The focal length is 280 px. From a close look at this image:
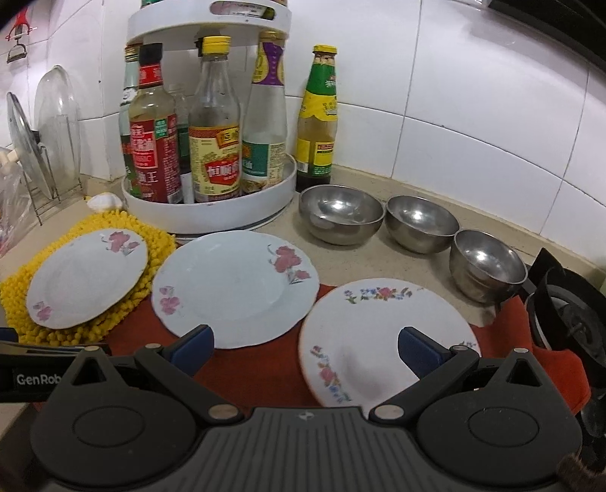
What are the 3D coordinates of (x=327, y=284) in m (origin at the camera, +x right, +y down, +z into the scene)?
(0.025, 0.023, 0.320)

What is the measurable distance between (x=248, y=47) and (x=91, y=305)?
0.538 metres

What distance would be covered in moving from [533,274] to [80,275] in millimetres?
622

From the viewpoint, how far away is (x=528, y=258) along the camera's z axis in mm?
416

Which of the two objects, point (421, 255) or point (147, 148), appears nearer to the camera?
point (147, 148)

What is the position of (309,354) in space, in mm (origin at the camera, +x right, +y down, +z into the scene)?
(3, 75, 224)

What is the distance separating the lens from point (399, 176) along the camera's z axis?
48.7 cm

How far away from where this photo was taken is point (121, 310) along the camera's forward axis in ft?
0.783

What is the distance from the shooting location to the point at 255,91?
0.301m

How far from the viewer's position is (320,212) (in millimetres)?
383

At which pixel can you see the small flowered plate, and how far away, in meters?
(383,341), 0.248 meters

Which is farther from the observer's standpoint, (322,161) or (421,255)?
(322,161)

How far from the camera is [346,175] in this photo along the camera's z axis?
1.682ft

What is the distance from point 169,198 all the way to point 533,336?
497 mm

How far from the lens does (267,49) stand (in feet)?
0.871

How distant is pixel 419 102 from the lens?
0.396 metres

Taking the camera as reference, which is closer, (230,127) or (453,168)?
(230,127)

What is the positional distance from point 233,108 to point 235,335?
0.802 ft
